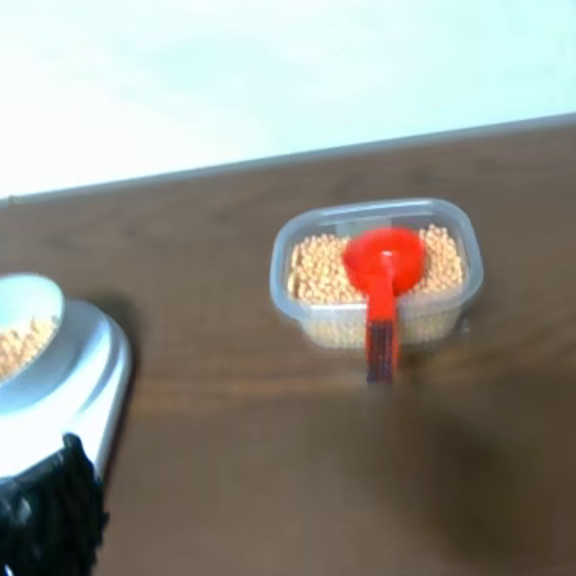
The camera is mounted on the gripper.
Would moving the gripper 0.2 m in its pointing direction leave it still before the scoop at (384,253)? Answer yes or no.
yes

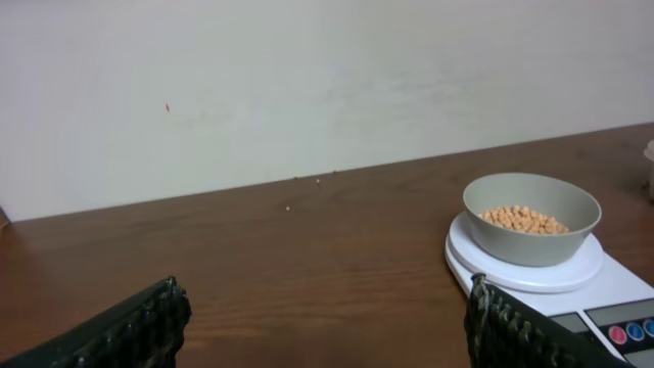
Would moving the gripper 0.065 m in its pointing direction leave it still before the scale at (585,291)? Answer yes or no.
yes

